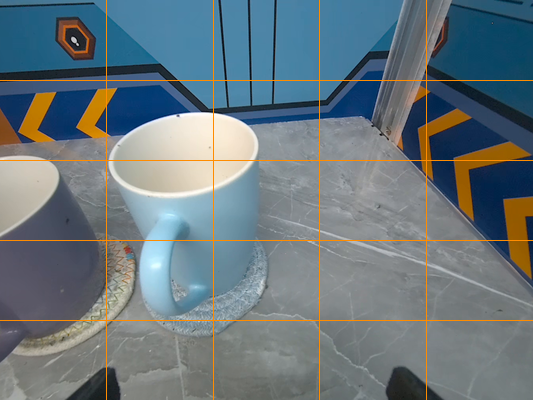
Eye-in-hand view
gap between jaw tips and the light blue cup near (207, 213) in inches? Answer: The gap is 2.9 inches.
